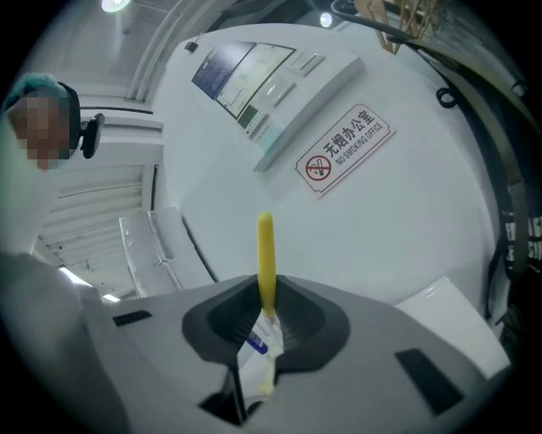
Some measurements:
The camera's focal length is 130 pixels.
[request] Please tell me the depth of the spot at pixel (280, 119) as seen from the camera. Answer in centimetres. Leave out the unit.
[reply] 28.0
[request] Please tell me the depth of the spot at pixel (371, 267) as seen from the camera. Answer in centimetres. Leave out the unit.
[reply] 25.9
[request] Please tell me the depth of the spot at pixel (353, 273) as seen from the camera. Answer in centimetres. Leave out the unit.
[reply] 28.5
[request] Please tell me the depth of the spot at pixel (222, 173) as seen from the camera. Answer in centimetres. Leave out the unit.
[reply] 48.3
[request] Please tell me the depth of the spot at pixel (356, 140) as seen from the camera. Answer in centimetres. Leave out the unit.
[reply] 24.1
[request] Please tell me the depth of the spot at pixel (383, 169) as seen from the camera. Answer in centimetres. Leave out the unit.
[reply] 22.1
